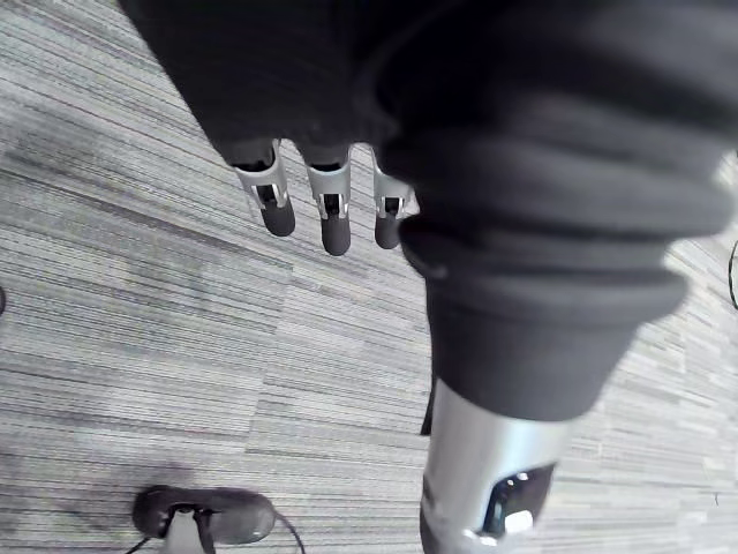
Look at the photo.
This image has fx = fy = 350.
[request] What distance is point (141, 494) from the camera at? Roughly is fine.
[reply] ~499 mm
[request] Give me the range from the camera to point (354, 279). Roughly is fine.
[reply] ~655 mm
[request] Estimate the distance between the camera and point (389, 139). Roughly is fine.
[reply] ~76 mm
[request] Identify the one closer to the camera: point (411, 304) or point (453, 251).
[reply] Point (453, 251)
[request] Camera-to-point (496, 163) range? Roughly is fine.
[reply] ~58 mm
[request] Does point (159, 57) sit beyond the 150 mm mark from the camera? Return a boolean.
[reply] False
